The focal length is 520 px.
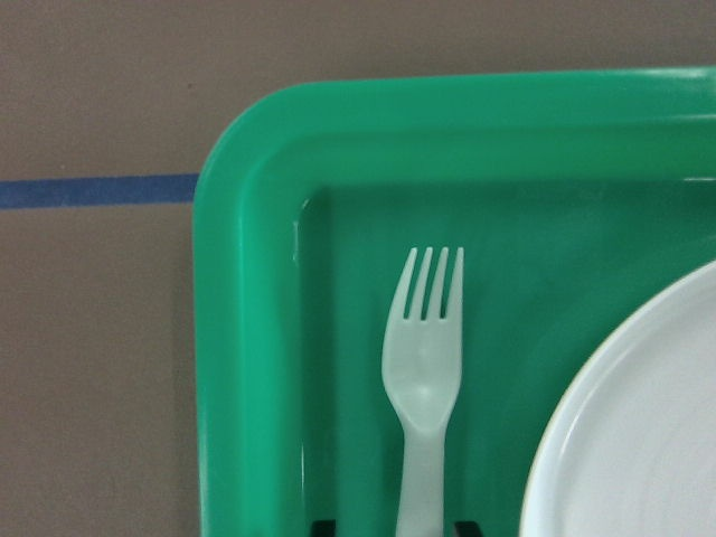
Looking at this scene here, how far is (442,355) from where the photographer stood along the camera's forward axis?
0.165 meters

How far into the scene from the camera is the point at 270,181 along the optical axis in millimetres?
150

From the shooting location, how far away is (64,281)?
0.182m

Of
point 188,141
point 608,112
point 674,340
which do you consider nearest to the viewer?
point 608,112

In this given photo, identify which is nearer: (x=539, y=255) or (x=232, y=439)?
(x=232, y=439)

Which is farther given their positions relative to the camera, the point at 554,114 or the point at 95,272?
the point at 95,272

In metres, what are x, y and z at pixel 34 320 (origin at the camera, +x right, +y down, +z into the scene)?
(-0.115, 0.018, 0.184)

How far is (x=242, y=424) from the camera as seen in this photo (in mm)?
146

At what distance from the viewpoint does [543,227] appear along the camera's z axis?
167 mm

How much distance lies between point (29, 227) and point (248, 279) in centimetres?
9.3

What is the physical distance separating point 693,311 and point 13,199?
0.225 meters

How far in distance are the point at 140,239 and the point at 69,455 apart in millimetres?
82

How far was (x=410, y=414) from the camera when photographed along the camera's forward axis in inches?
6.38

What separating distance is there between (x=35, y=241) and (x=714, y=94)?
0.701 ft

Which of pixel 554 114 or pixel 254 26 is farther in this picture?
pixel 254 26

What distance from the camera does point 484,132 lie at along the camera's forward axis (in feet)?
0.453

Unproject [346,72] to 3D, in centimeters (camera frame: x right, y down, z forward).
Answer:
(-0.4, -6.6, 17.2)

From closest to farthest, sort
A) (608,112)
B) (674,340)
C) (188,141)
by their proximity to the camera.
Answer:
1. (608,112)
2. (674,340)
3. (188,141)

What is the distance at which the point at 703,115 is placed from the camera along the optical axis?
132 millimetres

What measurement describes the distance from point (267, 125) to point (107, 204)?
0.076 m

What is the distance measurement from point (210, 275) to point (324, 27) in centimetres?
9.2

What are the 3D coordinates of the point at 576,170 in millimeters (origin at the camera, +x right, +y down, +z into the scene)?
(67, -31, 160)

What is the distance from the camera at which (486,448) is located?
17.1cm
